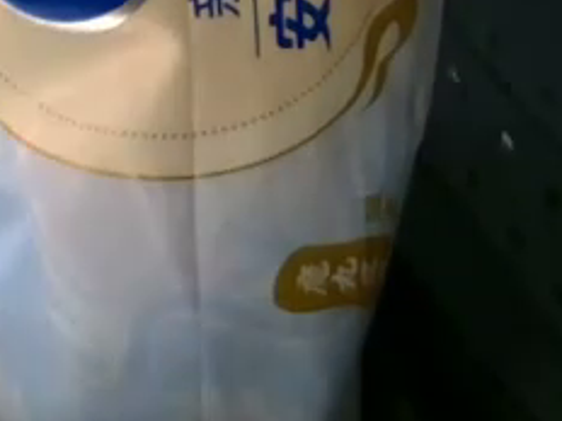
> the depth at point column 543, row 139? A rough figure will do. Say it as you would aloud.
twenty-eight centimetres
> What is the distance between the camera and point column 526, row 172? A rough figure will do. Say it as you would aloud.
twenty-eight centimetres
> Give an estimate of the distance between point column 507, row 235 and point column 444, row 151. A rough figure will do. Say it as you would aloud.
four centimetres
